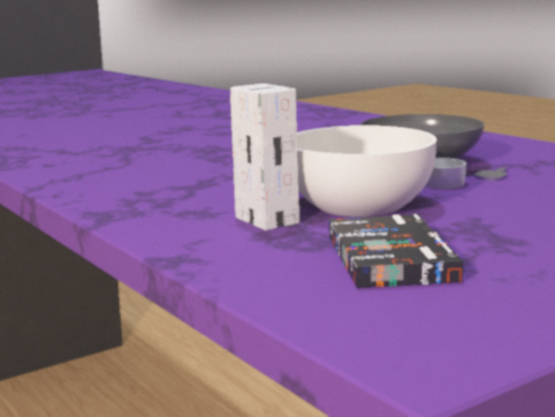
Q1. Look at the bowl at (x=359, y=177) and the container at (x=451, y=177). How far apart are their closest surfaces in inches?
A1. approximately 1.1 inches

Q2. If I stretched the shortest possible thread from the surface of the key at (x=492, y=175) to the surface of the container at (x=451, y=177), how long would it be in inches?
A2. approximately 0.7 inches

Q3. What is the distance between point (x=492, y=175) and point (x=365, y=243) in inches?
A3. approximately 10.7 inches

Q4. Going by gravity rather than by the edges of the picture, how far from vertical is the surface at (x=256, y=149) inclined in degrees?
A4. approximately 0°

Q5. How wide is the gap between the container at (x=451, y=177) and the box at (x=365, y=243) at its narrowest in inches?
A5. approximately 5.4 inches

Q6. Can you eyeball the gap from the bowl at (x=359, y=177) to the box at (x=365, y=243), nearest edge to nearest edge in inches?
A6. approximately 1.2 inches

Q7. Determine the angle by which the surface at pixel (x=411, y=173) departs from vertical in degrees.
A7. approximately 10°

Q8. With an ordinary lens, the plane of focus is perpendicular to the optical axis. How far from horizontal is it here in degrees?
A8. approximately 74°

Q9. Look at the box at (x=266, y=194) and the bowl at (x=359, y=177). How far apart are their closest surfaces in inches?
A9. approximately 0.3 inches

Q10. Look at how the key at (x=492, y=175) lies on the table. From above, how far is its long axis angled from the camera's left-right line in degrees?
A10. approximately 52°

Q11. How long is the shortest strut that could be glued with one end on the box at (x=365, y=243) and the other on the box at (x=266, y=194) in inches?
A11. approximately 1.8 inches

